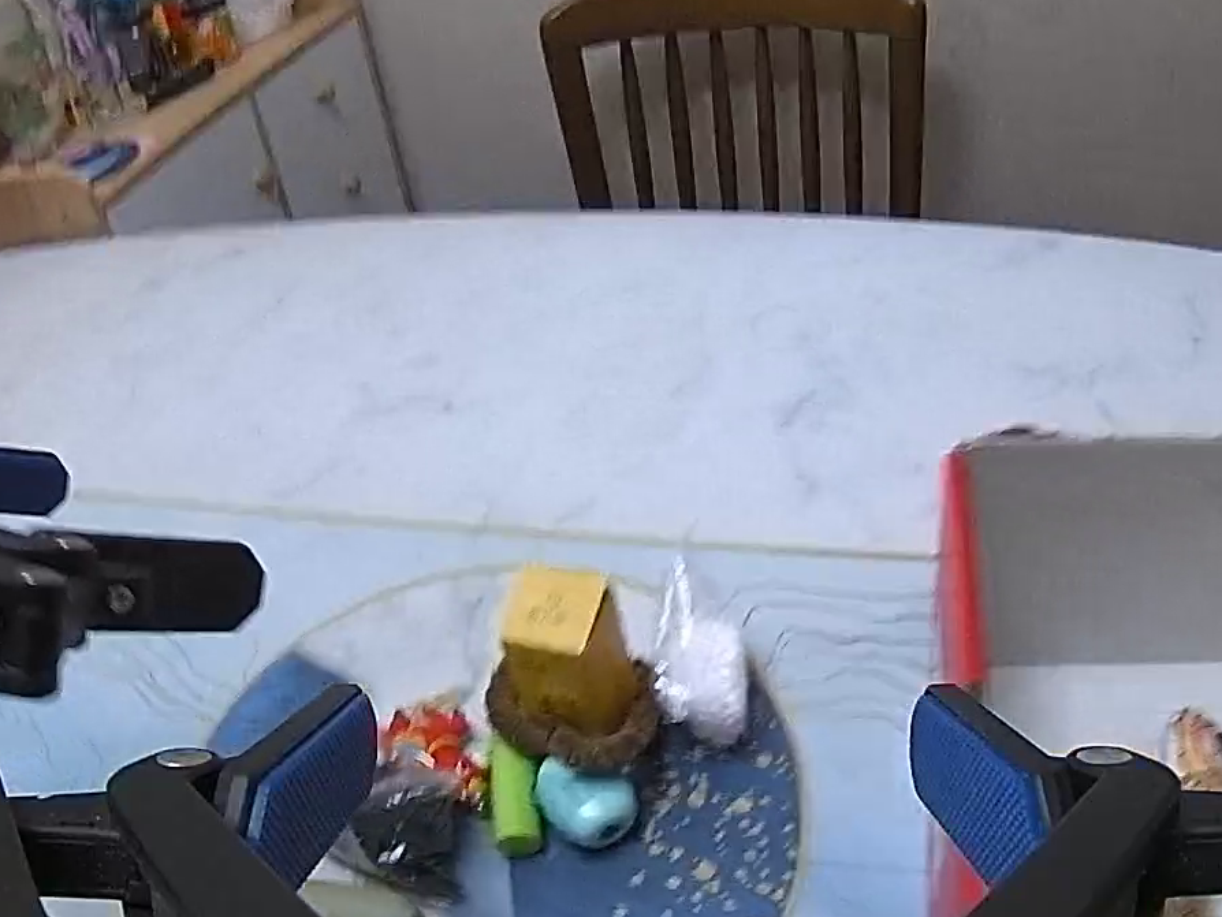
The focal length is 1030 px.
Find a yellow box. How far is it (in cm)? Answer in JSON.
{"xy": [567, 658], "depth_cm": 32.4}
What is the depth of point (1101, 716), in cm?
34.8
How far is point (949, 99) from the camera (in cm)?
122.9
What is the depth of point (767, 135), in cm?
121.5
